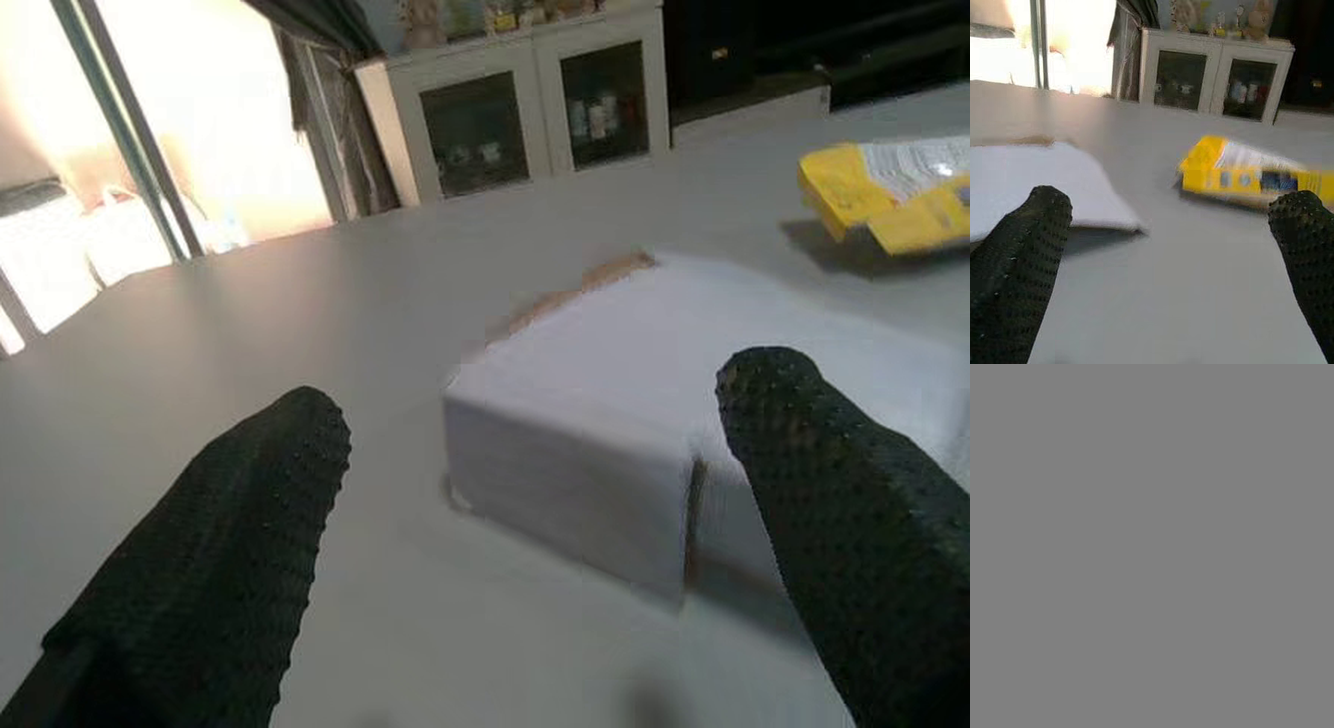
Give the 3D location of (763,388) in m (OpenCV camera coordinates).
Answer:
(0.039, 0.003, 0.086)

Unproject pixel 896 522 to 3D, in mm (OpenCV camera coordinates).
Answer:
(41, 16, 61)

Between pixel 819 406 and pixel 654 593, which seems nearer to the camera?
pixel 819 406

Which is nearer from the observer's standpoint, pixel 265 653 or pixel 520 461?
pixel 265 653

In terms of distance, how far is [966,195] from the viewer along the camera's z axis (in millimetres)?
306

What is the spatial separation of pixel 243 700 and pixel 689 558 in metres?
0.137

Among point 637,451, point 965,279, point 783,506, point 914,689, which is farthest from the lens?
point 965,279

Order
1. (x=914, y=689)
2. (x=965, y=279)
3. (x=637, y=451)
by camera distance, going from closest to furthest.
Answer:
(x=914, y=689), (x=637, y=451), (x=965, y=279)

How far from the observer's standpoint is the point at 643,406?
17.1 cm

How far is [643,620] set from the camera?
0.538 ft

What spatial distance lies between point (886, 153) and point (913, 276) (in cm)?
10.9

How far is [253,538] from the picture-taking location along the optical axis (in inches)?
2.71

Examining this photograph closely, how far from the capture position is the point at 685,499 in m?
0.161

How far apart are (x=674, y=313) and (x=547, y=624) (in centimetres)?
11.0

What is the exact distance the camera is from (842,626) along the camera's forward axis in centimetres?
6.8

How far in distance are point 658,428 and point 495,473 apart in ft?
0.208

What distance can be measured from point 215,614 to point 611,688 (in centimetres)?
11.8

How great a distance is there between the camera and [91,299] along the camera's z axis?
24.52 inches

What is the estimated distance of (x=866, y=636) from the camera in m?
0.064

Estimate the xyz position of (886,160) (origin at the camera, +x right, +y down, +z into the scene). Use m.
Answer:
(0.240, -0.122, 0.362)

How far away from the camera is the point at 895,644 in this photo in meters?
0.060

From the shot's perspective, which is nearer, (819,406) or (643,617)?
(819,406)

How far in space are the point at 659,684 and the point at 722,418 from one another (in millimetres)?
85
